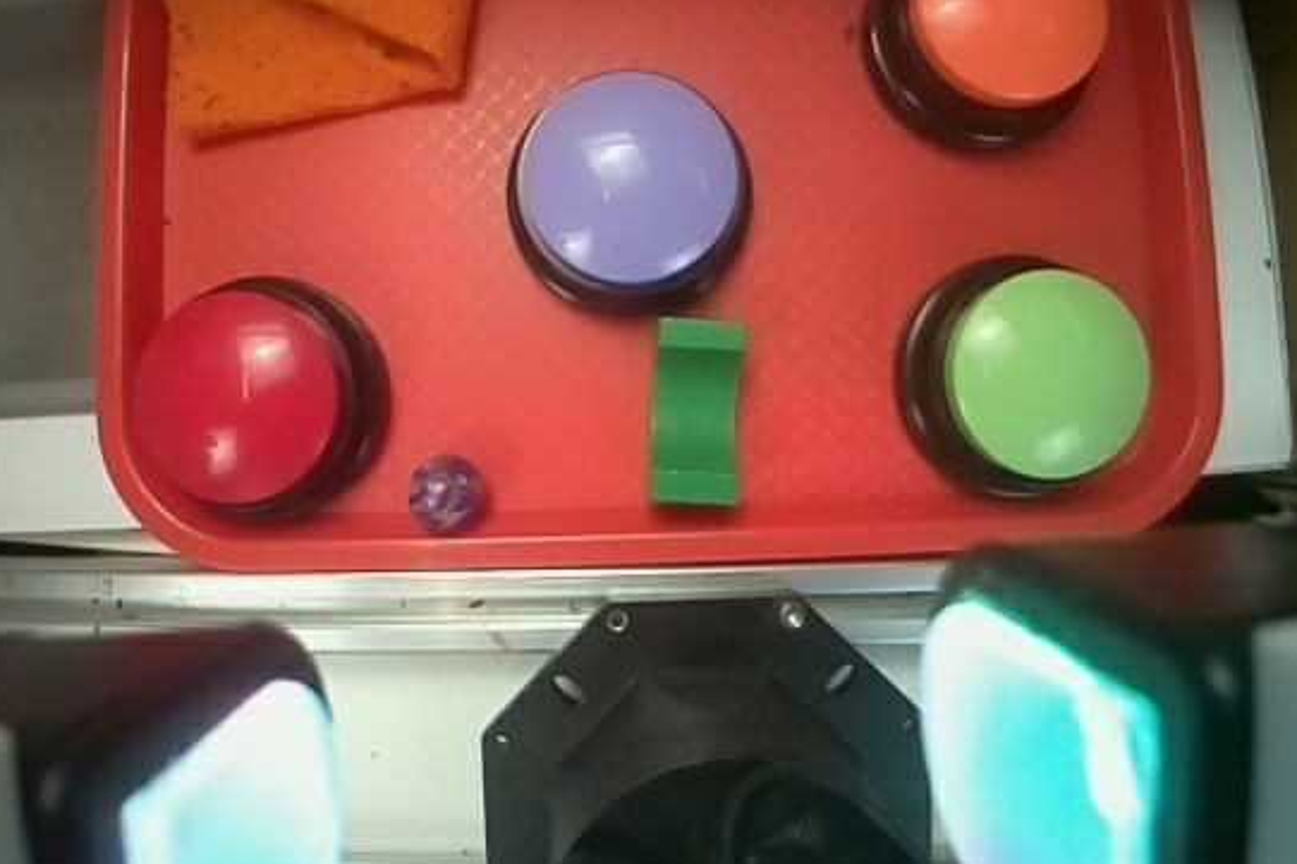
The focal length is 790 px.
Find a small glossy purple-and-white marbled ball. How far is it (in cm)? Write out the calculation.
Position in the image: (443, 494)
Endpoints: (448, 455), (448, 534)
Size in pixels = 534 - 455 = 79 px
Physical size ≈ 2.7 cm
Depth = focal length × physical size / size in pixels = 790 × 2.7 / 79 = 27.0 cm
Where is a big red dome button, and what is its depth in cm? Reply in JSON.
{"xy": [242, 396], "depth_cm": 24.8}
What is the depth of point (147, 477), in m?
0.265
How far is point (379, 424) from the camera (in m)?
0.278
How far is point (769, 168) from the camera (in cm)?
29.0
